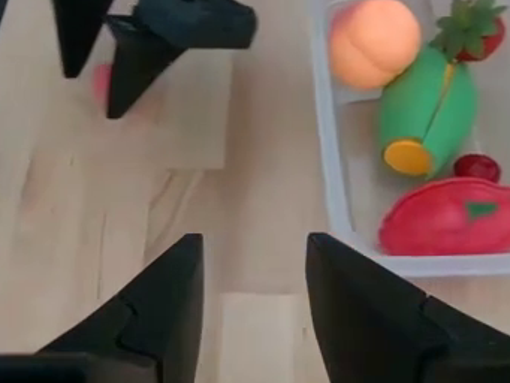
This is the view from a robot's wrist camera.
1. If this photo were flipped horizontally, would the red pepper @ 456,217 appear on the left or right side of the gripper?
left
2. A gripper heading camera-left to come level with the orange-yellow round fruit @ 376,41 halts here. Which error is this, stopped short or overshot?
overshot
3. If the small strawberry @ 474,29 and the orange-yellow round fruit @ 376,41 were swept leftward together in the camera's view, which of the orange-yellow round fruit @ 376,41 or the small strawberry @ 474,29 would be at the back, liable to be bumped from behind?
the small strawberry
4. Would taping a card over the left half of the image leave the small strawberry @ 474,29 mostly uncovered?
yes
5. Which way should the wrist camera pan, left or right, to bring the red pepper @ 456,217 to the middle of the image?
right
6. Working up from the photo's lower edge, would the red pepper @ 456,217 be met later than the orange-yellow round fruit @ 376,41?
no
